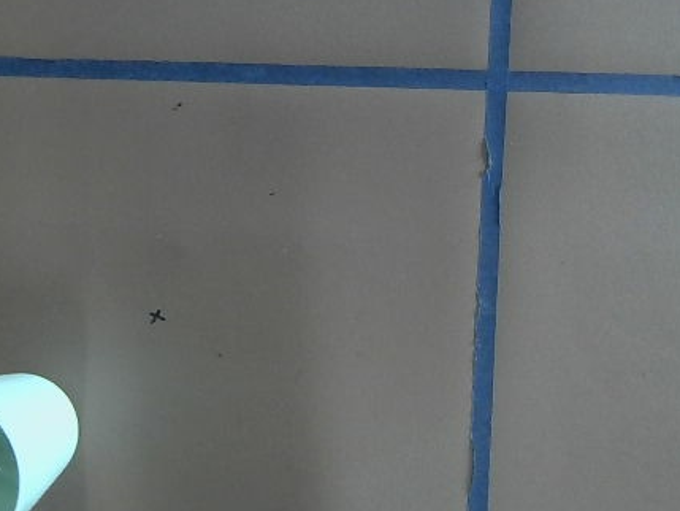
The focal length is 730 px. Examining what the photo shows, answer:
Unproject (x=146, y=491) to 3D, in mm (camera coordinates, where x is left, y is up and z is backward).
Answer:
(98, -120, -374)

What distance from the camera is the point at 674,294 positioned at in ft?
1.176

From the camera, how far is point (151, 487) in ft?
1.226

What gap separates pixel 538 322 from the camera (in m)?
0.362

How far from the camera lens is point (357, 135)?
1.197 ft

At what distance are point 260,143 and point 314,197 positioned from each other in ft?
0.125

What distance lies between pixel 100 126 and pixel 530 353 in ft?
0.799

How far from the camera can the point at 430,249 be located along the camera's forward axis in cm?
36.4

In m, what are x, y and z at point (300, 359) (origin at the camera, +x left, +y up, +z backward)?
(0.020, -0.052, -0.369)

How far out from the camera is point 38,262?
1.228ft

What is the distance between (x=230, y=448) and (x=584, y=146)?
0.232 metres

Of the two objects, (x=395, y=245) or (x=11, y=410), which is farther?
(x=395, y=245)

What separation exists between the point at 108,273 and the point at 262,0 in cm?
15.7

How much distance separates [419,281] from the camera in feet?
1.197

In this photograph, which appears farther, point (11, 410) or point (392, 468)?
point (392, 468)

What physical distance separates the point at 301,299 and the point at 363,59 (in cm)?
12.3

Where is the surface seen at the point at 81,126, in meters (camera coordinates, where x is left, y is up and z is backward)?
(0.130, 0.065, -0.372)

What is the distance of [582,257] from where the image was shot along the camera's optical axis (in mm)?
361

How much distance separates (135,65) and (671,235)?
0.279m

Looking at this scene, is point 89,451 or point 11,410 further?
point 89,451

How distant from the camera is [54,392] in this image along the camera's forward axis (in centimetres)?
36.4
